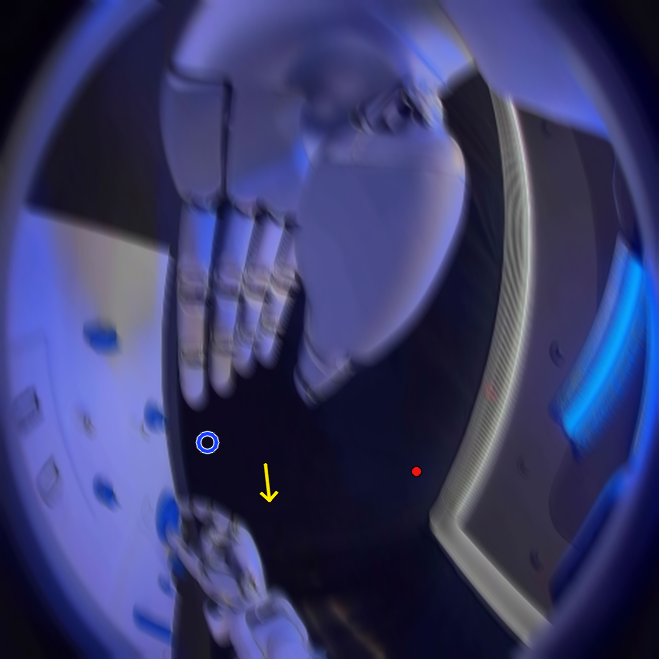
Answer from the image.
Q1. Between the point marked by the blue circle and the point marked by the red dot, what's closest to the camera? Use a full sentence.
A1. Comparing the point marked by the blue circle with the point marked by the red dot, the nearer to the camera is the point marked by the blue circle.

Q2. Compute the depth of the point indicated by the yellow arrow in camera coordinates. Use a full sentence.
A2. Relative to the camera, the point indicated by the yellow arrow sits at a depth of 64.5 cm.

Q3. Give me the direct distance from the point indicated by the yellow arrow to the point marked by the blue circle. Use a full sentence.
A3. Between the point indicated by the yellow arrow and the point marked by the blue circle, the distance is 33.2 cm.

